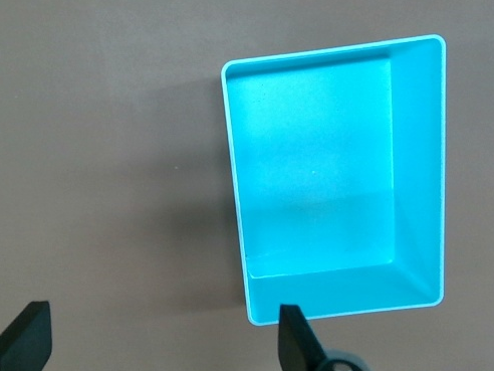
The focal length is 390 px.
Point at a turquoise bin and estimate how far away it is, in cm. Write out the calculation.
Pixel: (422, 161)
Opposite edges: (234, 193), (445, 169)
Size in pixels = sqrt((445 - 234)^2 + (193 - 169)^2) = 212 px
Physical size ≈ 25.5 cm
Depth = focal length * physical size / size in pixels = 390 * 25.5 / 212 = 46.9 cm
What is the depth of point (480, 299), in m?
0.58
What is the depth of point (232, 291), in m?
0.58
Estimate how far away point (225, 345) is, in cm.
60.1
